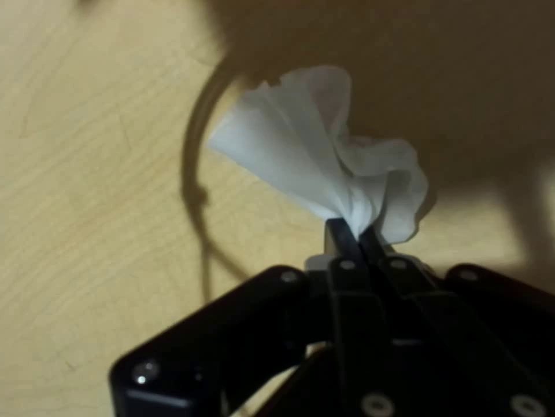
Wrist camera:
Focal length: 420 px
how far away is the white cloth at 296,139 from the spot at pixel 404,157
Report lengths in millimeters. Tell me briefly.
Straight line: 40 mm.
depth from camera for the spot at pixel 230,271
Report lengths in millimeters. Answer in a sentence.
That's 206 mm.
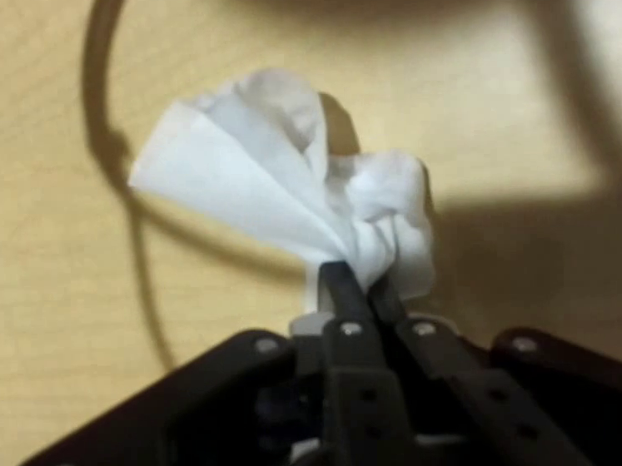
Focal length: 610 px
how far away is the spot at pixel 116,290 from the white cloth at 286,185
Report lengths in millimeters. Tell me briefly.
Straight line: 91 mm.
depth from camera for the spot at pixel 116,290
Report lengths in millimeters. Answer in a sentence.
That's 213 mm.
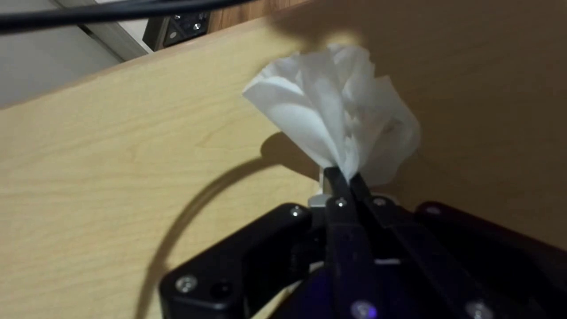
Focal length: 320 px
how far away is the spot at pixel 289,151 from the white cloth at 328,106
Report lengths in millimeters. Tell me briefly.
Straight line: 58 mm.
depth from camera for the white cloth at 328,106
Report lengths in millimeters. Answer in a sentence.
That's 153 mm.
